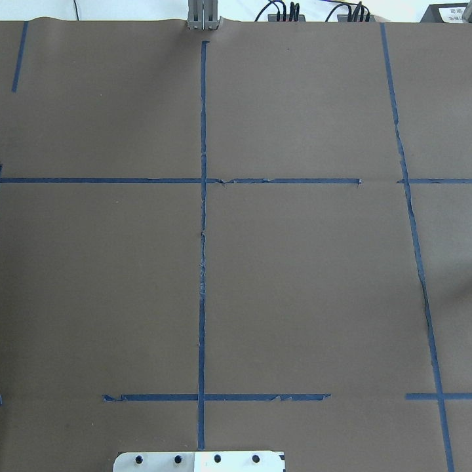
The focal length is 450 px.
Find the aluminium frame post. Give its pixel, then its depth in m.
(202, 14), 0.989 m
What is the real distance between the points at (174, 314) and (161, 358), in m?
0.079
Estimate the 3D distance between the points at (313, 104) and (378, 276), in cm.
39.1
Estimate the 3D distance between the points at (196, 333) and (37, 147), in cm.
49.9
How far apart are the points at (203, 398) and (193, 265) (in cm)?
23.3
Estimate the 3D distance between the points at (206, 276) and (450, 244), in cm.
46.5
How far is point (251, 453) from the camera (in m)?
0.720
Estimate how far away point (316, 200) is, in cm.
89.0
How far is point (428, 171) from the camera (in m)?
0.907
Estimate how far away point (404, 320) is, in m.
0.803
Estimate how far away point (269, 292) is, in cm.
82.0
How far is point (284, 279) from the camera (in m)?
0.830
